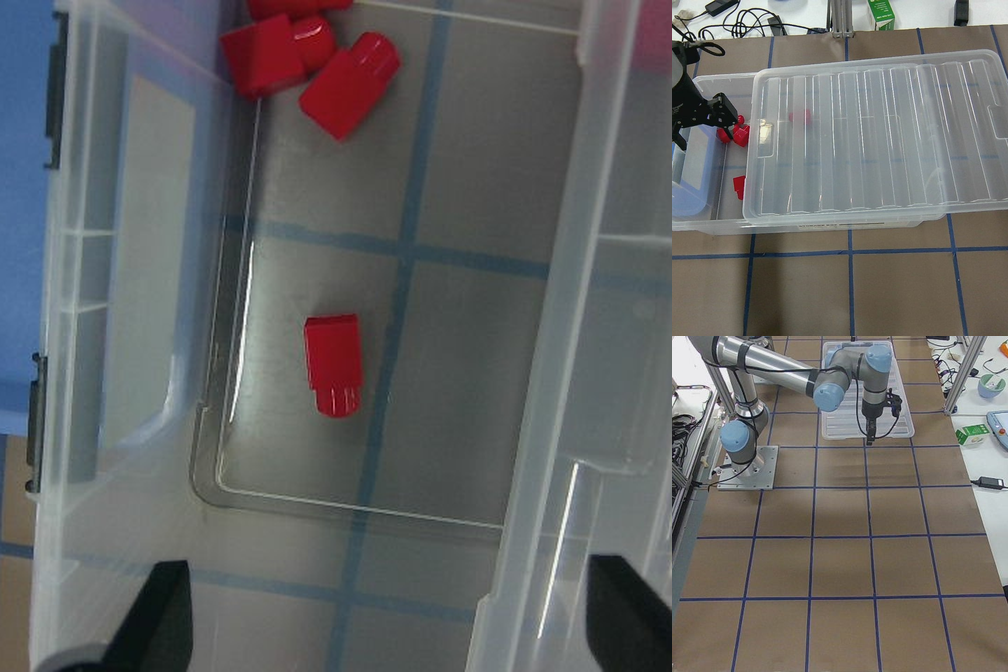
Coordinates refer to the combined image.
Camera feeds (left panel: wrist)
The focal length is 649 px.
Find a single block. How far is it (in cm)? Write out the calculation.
Pixel: (333, 364)
Edge pixels: (307, 369), (361, 364)
Size in the image = sqrt((361 - 307)**2 + (369 - 364)**2) = 54 px
Real size ~ 3.1 cm
Depth = focal length * real size / size in the image = 649 * 3.1 / 54 = 37.3 cm
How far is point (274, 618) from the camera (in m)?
0.44
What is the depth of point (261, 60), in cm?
34.4
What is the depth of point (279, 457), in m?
0.42
